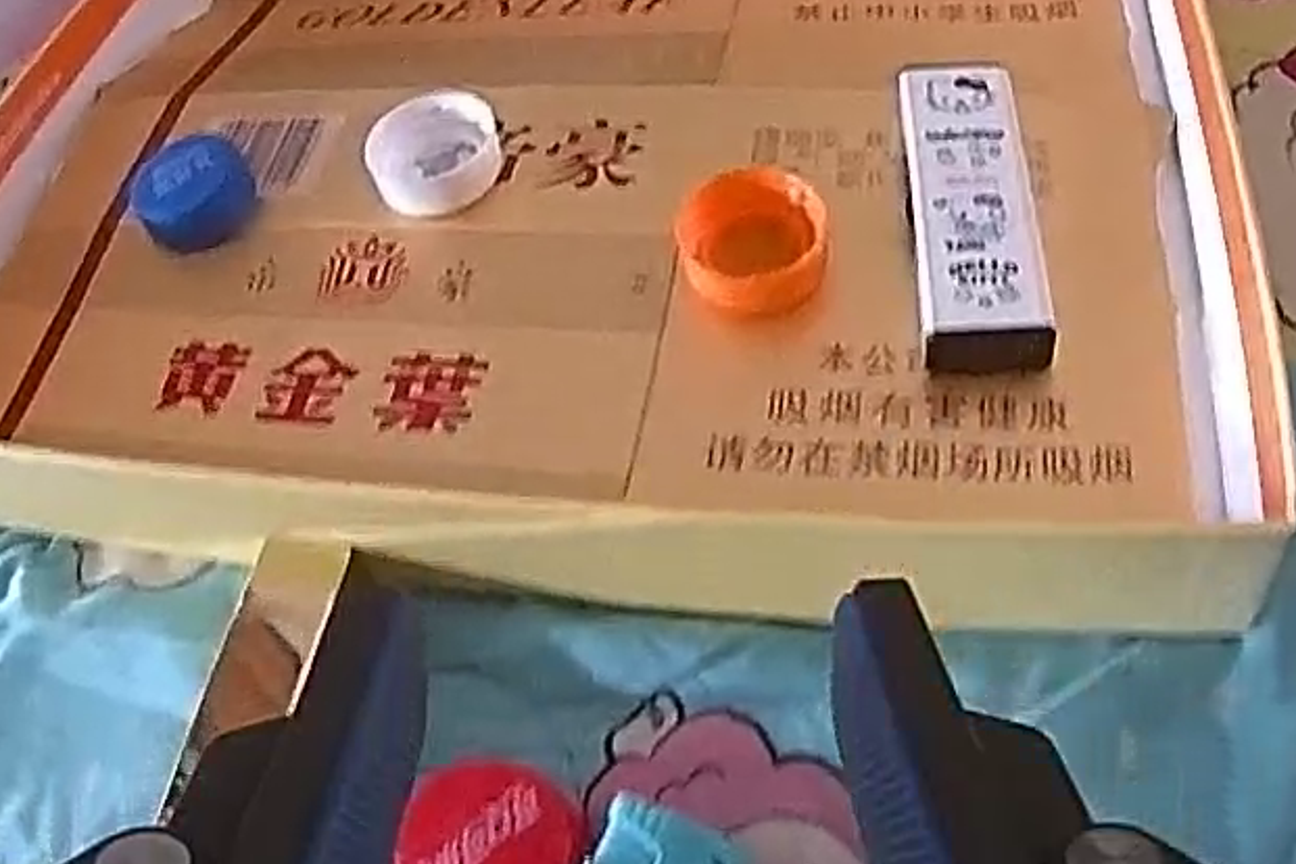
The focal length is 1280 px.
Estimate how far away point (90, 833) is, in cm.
19.7
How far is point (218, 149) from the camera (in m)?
0.30
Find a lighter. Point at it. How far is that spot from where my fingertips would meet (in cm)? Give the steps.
Where the fingertips would meet: at (653, 636), depth: about 12.9 cm
Lighter: at (973, 213), depth: about 25.0 cm
Forward = object depth - fingertip depth = 25.0 - 12.9 = 12.1 cm
Right of the fingertips: about 6.5 cm
Down from the fingertips: about -5.0 cm
Distance = sqrt(forward^2 + right^2 + down^2) = sqrt(12.1^2 + 6.5^2 + (-5.0)^2) = 14.6 cm
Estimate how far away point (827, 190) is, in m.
0.28
